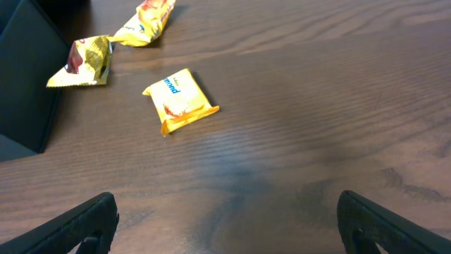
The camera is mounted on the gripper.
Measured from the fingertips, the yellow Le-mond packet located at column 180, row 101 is fifteen centimetres away.
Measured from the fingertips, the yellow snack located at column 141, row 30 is twenty-eight centimetres away.
